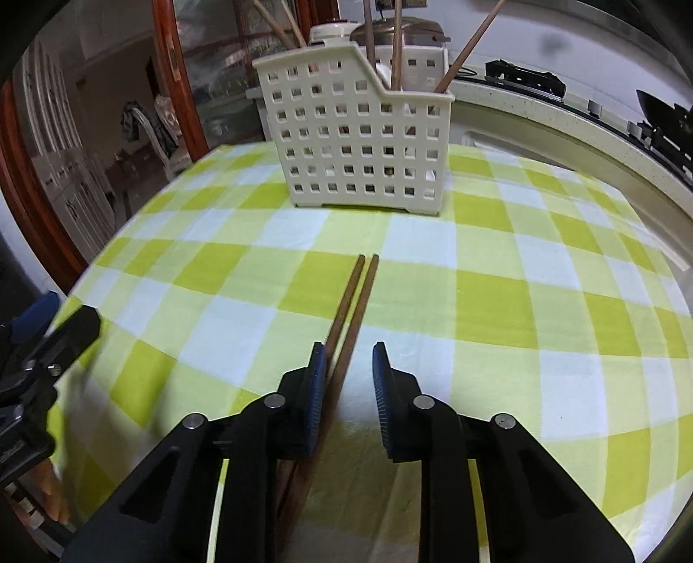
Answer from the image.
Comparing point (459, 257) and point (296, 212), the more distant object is point (296, 212).
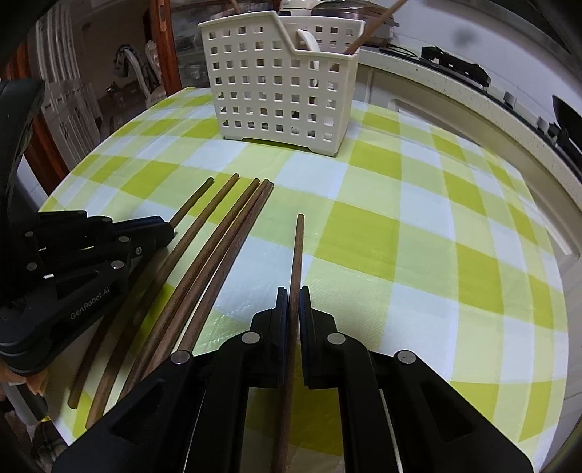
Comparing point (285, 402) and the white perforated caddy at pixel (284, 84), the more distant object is the white perforated caddy at pixel (284, 84).
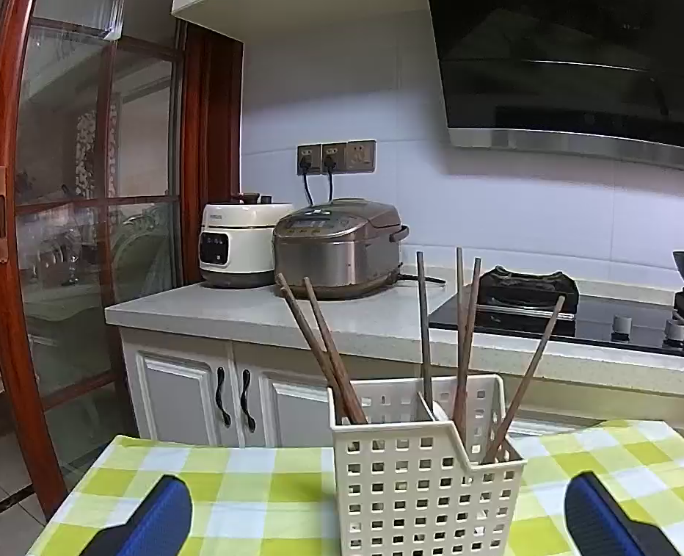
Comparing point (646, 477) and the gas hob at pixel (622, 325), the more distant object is the gas hob at pixel (622, 325).
